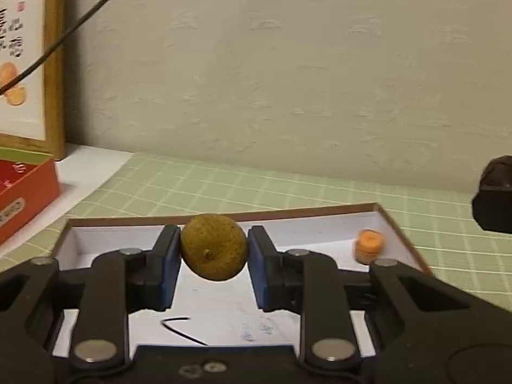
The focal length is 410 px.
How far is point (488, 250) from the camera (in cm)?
37.2
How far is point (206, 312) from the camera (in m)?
0.331
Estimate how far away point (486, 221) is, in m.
0.142
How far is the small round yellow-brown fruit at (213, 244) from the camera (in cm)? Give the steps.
True size ≈ 2.5 cm
Endpoints: (213, 213), (213, 281)
Size in the image = 281 − 213 = 68 px
Distance from the camera = focal length × true size / size in the image = 410 × 2.5 / 68 = 15.1 cm
